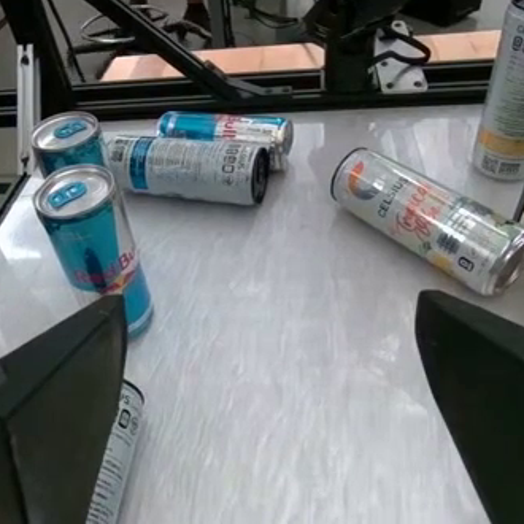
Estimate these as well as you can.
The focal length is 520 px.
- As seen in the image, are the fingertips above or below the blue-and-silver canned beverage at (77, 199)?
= below
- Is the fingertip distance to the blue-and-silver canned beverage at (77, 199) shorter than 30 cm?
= yes
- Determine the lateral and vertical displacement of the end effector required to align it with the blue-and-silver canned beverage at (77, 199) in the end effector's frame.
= left by 10.0 cm, down by 3.6 cm
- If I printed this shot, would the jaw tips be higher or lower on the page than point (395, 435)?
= higher
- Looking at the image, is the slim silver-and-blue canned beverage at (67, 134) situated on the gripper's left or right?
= left
